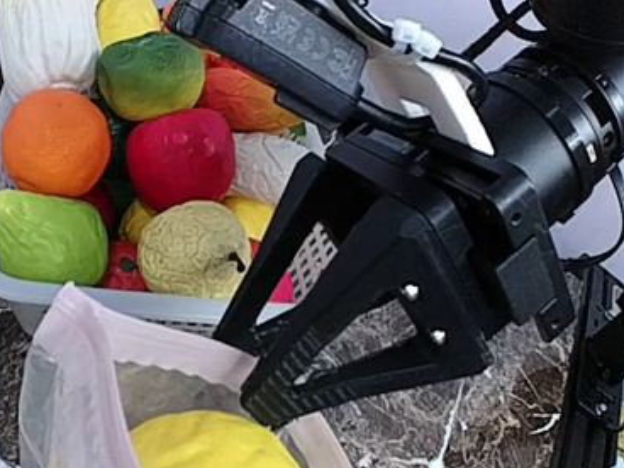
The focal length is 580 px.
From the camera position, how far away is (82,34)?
369 millimetres

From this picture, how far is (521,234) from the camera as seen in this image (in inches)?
5.98

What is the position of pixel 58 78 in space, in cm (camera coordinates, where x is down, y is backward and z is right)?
(-10.8, -36.1, -17.1)

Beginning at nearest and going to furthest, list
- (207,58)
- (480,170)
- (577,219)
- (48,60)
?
(480,170) → (48,60) → (207,58) → (577,219)

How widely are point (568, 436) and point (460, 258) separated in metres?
0.471

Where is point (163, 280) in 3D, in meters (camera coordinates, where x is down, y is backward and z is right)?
(0.027, -0.334, -0.087)

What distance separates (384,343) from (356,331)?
0.091ft

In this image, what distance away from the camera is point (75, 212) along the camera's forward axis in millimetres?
326

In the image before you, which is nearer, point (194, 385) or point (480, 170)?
point (480, 170)

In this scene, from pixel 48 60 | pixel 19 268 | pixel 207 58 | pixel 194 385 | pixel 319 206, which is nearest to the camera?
pixel 194 385

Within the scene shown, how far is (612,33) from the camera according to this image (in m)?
0.157

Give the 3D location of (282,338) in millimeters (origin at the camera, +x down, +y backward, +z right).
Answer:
(31, -173, -9)

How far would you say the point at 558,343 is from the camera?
630 mm

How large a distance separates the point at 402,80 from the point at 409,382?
0.310 feet

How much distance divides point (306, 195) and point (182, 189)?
0.187 meters

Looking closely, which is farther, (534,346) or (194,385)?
(534,346)

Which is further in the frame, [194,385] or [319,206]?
[319,206]

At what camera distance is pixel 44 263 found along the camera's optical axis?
12.16 inches

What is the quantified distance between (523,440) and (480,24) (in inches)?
20.58

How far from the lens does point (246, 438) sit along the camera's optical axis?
166 mm

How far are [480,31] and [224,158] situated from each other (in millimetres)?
500

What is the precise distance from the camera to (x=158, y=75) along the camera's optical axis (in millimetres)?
360

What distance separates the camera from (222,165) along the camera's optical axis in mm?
383
